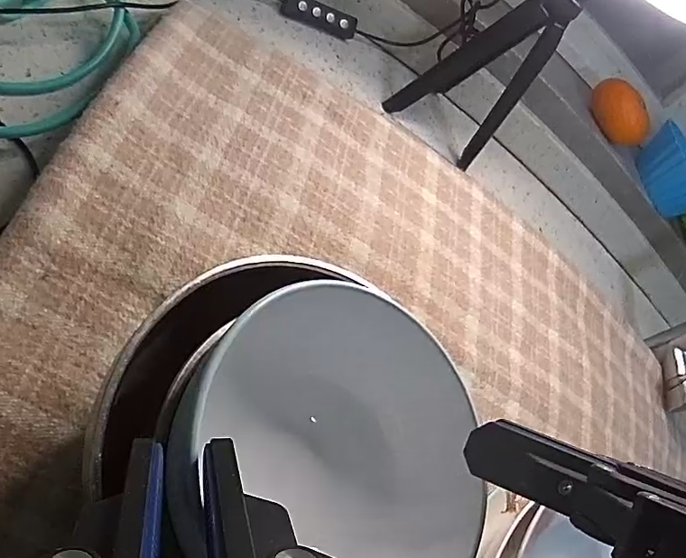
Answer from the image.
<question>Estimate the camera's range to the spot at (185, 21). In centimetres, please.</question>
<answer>That's 30.6 centimetres.</answer>
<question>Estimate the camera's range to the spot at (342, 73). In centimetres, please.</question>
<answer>That's 44.1 centimetres.</answer>
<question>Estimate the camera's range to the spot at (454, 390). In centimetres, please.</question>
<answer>That's 18.7 centimetres.</answer>
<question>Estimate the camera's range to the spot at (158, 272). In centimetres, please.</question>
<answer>That's 23.1 centimetres.</answer>
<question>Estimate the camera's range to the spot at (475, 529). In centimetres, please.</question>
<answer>That's 16.9 centimetres.</answer>
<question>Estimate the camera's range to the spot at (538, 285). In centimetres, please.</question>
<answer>That's 42.9 centimetres.</answer>
